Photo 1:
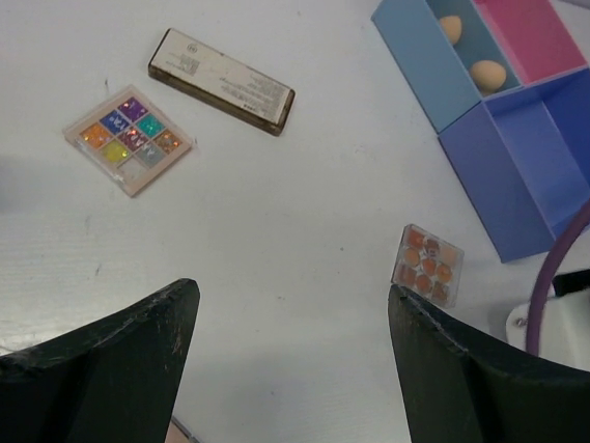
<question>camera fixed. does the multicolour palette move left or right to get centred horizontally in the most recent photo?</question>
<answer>right</answer>
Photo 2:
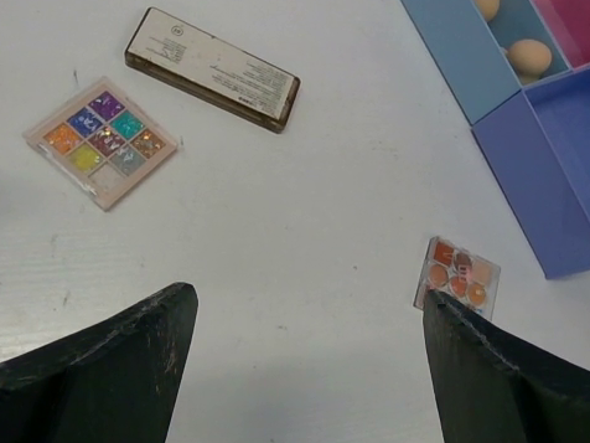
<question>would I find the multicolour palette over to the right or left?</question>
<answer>left</answer>
